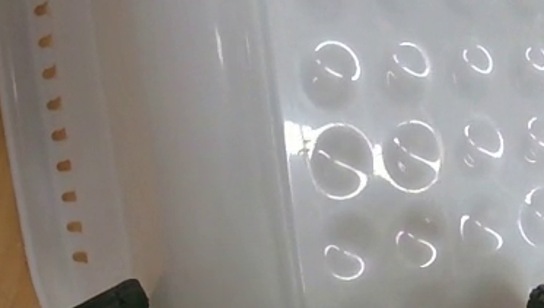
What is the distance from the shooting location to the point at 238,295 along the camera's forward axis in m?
0.121

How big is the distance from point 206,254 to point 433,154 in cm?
5.5

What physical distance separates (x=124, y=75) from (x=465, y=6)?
0.259 feet

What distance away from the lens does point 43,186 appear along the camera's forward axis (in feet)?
0.758

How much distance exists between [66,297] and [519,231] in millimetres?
166

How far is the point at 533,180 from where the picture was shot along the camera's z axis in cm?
14.9

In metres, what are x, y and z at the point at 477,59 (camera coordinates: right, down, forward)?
(0.049, -0.022, 0.147)

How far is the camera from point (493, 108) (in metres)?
0.147

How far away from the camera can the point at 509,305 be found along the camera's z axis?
0.470 feet

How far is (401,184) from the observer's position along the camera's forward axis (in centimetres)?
13.6

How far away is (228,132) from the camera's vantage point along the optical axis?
0.121 meters

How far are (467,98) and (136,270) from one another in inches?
3.32

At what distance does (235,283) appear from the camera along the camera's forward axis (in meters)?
0.121

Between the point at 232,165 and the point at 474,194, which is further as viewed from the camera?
the point at 474,194

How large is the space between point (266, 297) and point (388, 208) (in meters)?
0.033

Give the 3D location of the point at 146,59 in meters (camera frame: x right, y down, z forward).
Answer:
(-0.023, -0.018, 0.124)

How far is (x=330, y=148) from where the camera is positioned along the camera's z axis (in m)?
0.130

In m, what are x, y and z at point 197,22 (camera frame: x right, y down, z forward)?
(-0.013, -0.024, 0.122)

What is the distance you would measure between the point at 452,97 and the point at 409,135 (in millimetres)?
15
